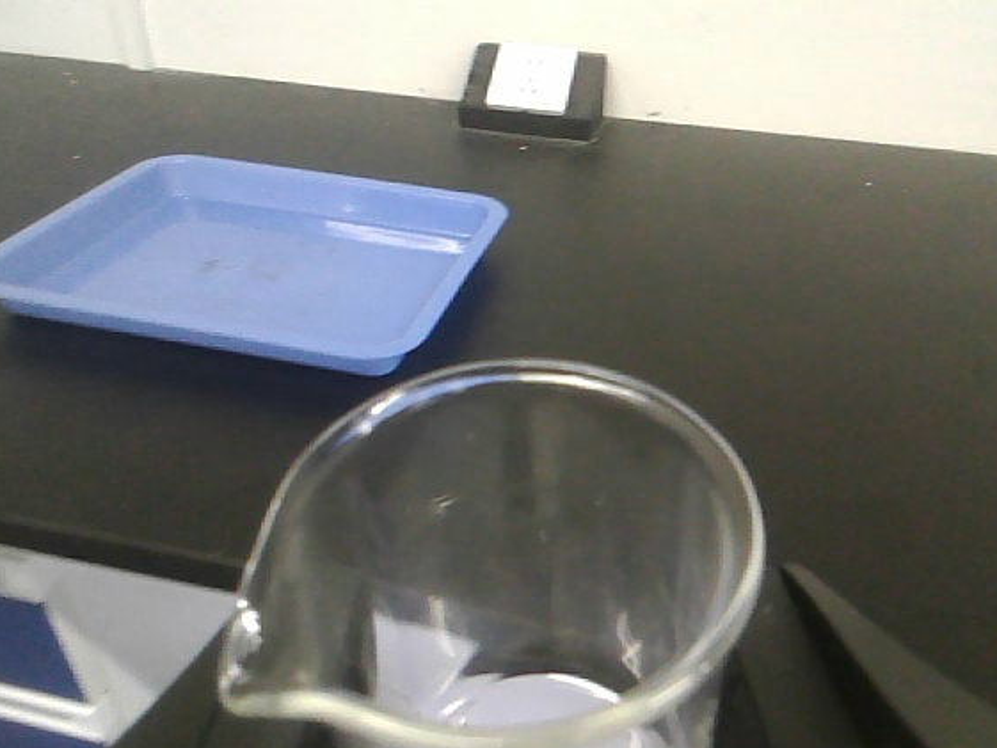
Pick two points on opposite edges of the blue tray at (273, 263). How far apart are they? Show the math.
True size ≈ 33.0 cm
Opposite edges: (26, 229), (457, 289)
Size in the image = √((457 − 26)² + (289 − 229)²) = 435 px
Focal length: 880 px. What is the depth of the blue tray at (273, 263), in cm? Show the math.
Distance from the camera = focal length × true size ÷ size in the image = 880 × 33.0 ÷ 435 = 66.8 cm
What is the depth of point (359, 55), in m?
1.045
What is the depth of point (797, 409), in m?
0.559
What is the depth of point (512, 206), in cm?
80.1
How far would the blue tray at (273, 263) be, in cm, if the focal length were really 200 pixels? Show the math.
Distance from the camera = focal length × true size ÷ size in the image = 200 × 33.0 ÷ 435 = 15.2 cm
